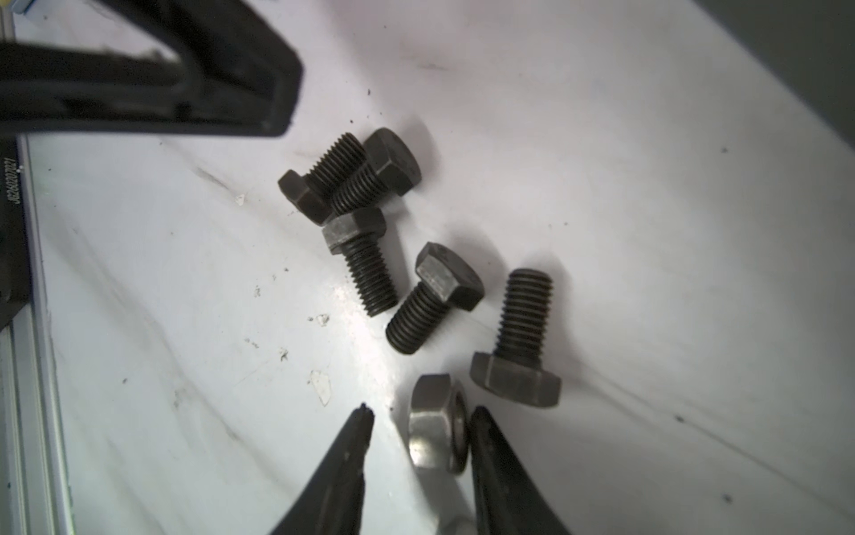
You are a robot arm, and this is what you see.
- How much jaw opening does the silver nut seen at [437, 441] require?
- 1.7 centimeters
